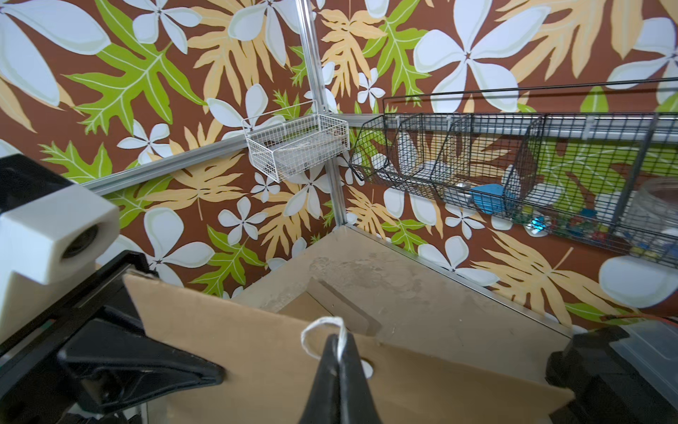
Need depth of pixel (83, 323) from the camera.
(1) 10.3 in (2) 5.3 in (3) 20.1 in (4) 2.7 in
2
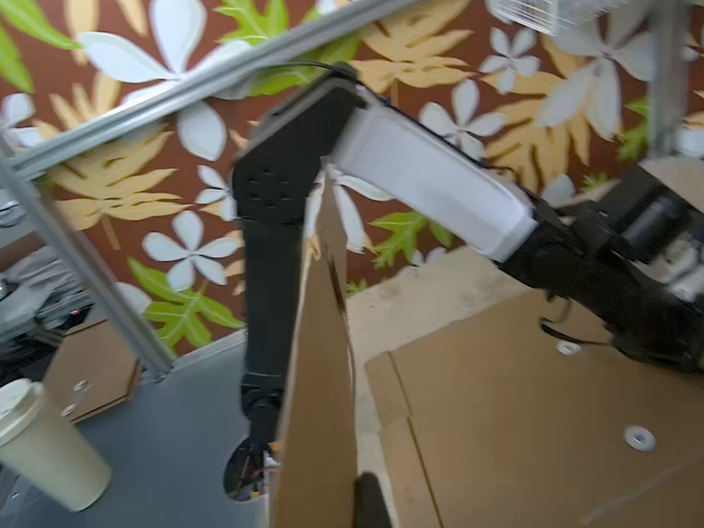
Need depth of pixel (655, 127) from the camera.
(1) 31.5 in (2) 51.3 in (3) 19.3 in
1
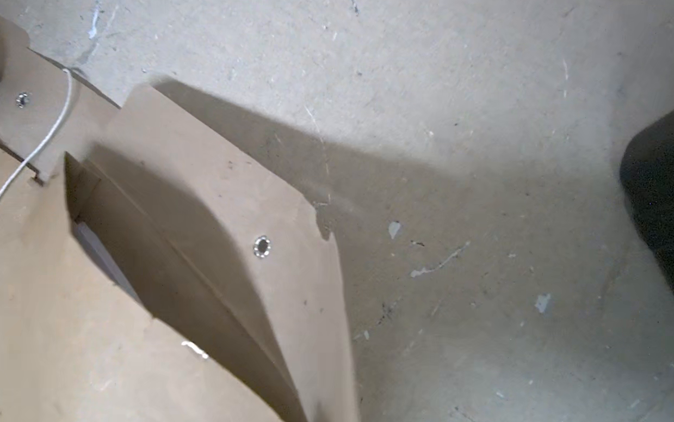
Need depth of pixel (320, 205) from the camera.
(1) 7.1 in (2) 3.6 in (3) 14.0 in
1
